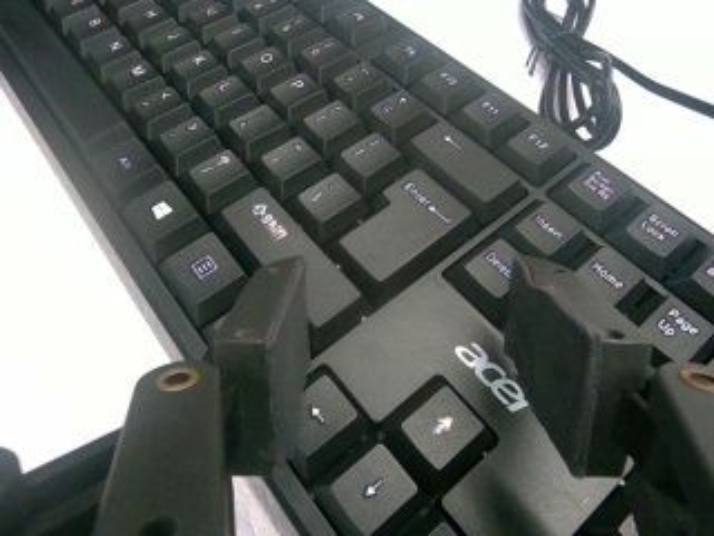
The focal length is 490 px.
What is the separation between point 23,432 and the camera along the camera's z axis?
12.2 cm

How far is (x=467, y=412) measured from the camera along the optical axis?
105 millimetres

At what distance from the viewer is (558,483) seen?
0.326ft

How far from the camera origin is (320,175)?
0.142 meters

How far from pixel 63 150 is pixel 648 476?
17.4cm

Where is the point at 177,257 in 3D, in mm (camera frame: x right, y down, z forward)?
(-47, -3, 127)

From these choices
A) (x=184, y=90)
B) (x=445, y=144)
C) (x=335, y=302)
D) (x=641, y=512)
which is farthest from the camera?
(x=184, y=90)

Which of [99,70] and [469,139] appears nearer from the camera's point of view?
[469,139]

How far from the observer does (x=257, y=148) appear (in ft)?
0.480

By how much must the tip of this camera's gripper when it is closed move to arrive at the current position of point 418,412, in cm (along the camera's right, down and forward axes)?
(0.3, 2.5, -0.8)

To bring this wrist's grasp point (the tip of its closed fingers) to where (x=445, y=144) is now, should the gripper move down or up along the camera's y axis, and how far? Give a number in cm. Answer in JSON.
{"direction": "up", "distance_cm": 4.3}

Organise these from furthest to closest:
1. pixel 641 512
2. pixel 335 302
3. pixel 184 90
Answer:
pixel 184 90 > pixel 335 302 > pixel 641 512

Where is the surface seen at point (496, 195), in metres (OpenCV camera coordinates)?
(0.038, -0.020, 0.133)

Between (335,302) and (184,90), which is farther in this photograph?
(184,90)

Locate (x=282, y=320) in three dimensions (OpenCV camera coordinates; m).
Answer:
(-0.011, 0.008, 0.075)

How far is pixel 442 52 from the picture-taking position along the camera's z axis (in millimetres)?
167

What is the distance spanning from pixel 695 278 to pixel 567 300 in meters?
0.063

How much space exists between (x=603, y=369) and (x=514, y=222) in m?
0.068

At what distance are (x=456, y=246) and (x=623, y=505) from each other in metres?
0.069

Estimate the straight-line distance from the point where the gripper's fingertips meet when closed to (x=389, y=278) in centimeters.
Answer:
1.1

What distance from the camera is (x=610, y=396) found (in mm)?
69

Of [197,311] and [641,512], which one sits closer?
[641,512]

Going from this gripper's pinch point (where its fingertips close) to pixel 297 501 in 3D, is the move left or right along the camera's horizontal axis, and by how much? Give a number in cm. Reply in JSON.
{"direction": "left", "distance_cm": 2.3}

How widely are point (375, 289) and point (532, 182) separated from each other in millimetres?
58

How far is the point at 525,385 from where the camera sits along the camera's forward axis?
100 millimetres

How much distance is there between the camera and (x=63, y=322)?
13.9cm

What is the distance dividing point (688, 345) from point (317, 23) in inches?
6.44
